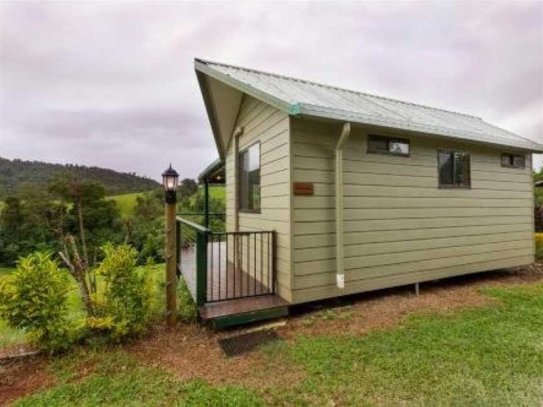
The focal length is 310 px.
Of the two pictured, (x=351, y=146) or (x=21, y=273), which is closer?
(x=21, y=273)

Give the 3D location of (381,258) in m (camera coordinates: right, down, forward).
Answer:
(1.79, 0.90, 5.02)

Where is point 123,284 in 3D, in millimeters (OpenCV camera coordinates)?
(-1724, 941, 3578)

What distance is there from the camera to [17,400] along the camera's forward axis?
8.54 feet

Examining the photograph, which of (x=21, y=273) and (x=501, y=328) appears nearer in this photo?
(x=21, y=273)

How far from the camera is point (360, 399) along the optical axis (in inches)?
98.3

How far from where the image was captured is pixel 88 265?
383 cm

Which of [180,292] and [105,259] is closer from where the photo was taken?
[105,259]

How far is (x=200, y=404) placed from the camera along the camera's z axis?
2.49 metres

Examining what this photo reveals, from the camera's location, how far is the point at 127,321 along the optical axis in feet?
11.4

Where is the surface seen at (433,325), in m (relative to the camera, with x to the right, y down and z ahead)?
(2.10, 1.59, 3.99)

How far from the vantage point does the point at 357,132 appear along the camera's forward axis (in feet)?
15.9

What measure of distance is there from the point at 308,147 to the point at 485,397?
3.31m

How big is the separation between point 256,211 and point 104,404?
3.65 meters

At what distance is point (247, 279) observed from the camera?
5.49 meters

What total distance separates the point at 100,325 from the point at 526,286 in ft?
24.0

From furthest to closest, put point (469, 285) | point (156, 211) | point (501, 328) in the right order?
point (156, 211)
point (469, 285)
point (501, 328)

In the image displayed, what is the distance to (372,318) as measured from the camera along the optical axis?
14.2ft

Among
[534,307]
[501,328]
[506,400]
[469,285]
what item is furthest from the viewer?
[469,285]

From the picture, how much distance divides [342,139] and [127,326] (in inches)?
143

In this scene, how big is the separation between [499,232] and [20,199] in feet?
63.0

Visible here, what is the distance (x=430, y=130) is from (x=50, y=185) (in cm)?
600

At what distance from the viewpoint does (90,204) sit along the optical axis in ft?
26.4
